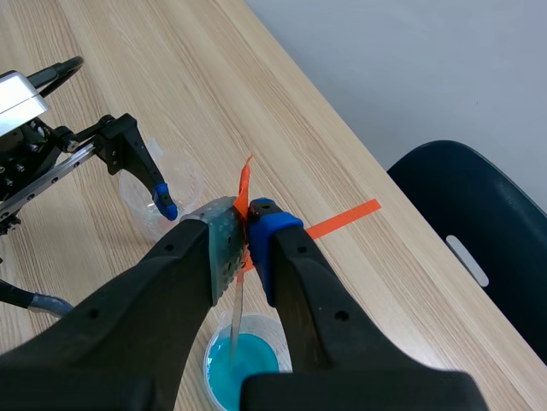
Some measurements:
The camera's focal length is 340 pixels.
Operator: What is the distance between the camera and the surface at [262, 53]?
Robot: 71 cm
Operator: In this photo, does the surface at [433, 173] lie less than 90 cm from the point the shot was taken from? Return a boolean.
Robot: true
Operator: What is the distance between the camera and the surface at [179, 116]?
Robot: 56 cm
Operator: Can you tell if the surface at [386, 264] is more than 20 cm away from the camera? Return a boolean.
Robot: true
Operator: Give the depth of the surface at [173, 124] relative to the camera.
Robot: 55 cm
